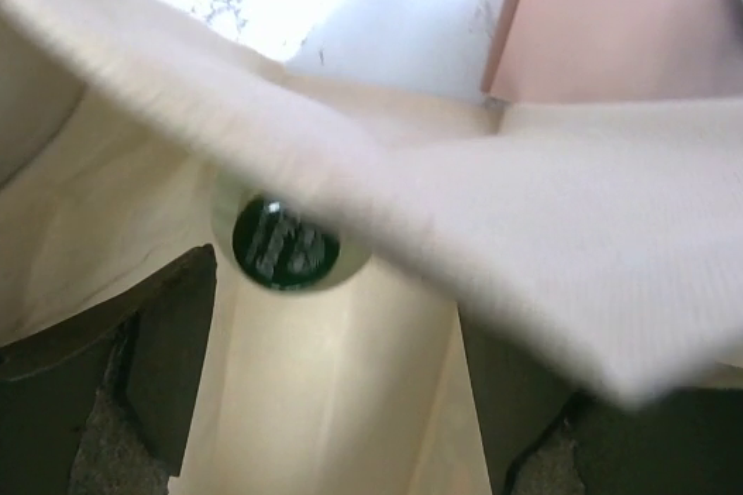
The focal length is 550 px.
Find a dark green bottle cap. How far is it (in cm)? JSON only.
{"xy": [282, 251], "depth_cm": 13.5}
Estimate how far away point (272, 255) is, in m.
0.135
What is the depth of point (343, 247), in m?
0.138
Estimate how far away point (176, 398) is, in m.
0.114
